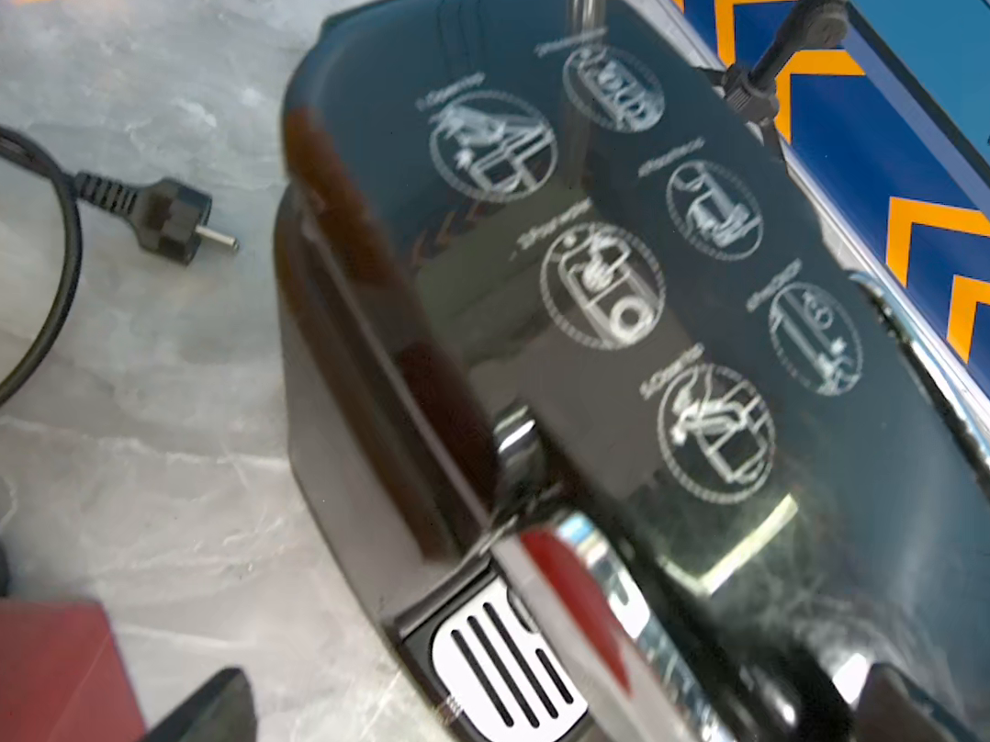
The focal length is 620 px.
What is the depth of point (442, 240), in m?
0.109
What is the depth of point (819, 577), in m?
0.105
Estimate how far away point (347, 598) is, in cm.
29.3
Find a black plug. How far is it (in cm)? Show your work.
Position in the image: (166, 211)
Endpoints: (144, 248), (170, 179)
Span in pixels = √((170 − 144)² + (248 − 179)²) = 74 px
Actual span ≈ 3.5 cm
Distance = focal length × actual span / span in pixels = 620 × 3.5 / 74 = 29.3 cm
